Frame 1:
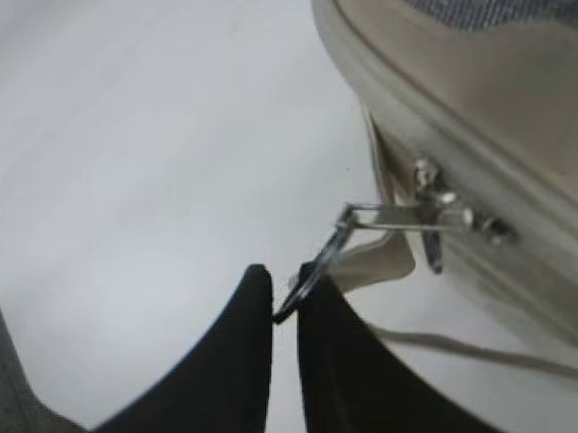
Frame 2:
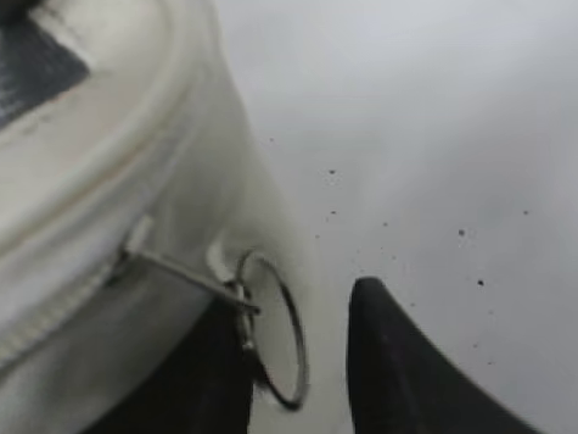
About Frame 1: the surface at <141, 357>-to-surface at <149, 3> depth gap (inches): 3.0
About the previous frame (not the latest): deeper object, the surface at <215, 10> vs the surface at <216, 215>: surface at <215, 10>
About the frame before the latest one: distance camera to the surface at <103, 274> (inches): 10.8
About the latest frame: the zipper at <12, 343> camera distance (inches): 2.7
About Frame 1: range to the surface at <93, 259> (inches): 11.0
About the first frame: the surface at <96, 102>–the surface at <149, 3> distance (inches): 2.9
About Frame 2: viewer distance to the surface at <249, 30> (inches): 11.5
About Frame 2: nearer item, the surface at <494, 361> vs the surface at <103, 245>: surface at <103, 245>
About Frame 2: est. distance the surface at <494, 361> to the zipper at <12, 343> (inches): 5.9
